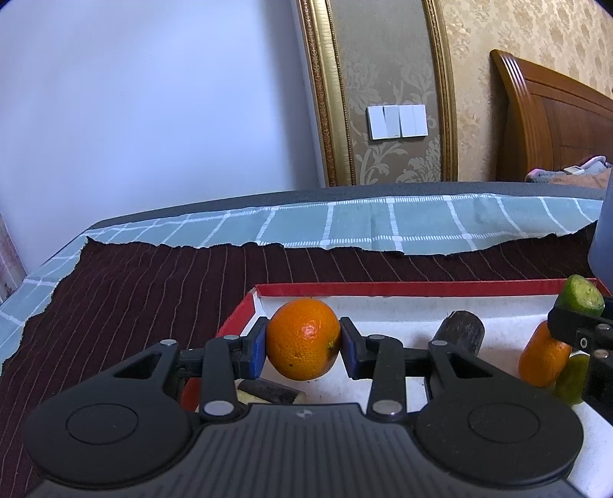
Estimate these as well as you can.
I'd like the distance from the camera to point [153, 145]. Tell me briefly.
It's roughly 705 mm from the lens.
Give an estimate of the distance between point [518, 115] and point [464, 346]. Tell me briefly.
Roughly 898 mm.
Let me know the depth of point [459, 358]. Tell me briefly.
Around 81 mm.
